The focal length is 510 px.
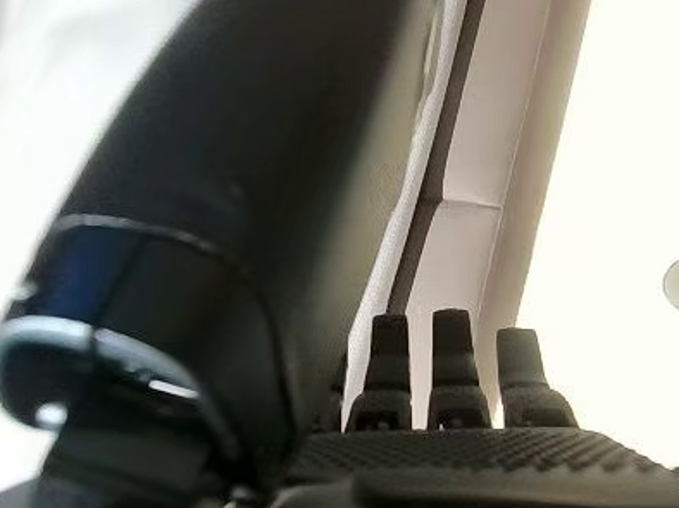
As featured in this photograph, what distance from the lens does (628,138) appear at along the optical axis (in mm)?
619

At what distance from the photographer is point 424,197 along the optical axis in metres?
0.46

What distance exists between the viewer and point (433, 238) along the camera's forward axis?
1.483 feet

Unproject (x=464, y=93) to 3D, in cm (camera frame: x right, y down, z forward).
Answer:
(10.8, -13.7, 45.6)

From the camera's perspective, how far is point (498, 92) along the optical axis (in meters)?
0.45

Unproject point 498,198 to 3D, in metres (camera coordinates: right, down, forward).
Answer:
(0.136, -0.047, 0.444)

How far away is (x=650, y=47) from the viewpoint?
62.2cm

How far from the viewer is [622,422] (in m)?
0.56

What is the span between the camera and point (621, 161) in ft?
2.04

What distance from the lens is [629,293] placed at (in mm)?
584

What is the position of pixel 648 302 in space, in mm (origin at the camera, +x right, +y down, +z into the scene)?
(350, 54, 569)

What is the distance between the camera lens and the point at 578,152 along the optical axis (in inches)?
25.75
